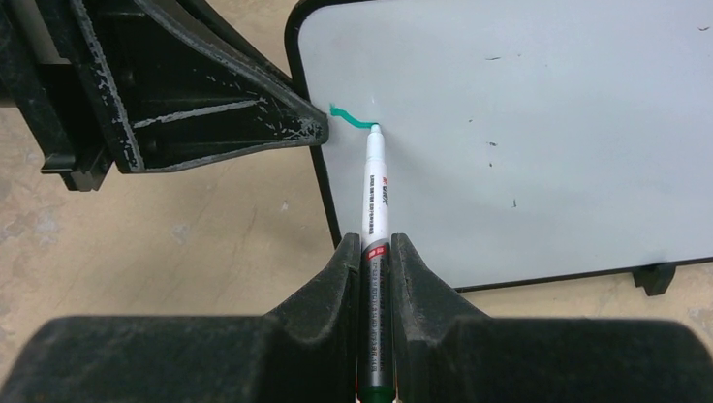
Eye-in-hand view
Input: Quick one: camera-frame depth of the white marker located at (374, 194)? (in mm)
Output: About 161 millimetres
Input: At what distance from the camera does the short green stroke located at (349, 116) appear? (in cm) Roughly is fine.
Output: About 20 centimetres
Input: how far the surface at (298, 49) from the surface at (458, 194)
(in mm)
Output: About 118 millimetres
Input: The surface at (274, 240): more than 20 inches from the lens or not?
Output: No
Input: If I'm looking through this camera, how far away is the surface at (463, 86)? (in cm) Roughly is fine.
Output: About 19 centimetres
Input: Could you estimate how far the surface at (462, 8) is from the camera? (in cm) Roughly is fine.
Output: About 17 centimetres
